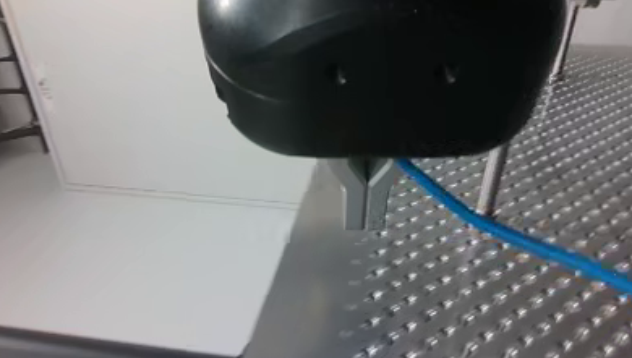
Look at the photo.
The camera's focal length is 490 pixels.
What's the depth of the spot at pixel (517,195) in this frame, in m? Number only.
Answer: 0.374
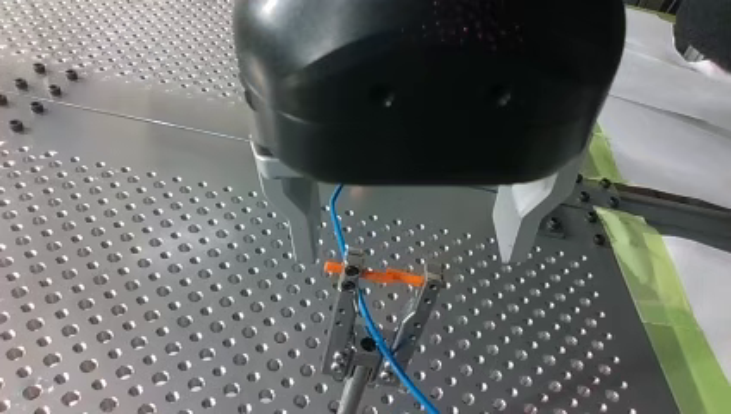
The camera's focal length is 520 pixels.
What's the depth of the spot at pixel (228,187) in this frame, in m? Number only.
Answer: 0.424
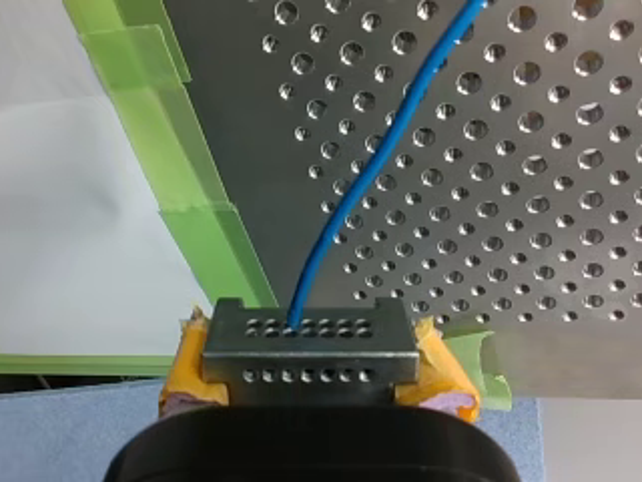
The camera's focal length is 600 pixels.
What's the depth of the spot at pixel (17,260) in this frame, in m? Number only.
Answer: 0.384
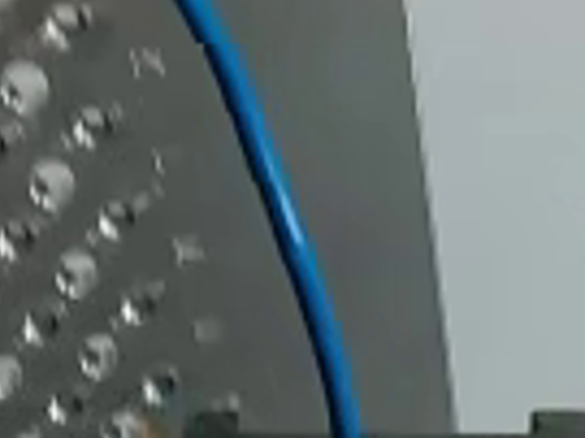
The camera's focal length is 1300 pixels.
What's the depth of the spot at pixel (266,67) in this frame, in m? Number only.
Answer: 0.249
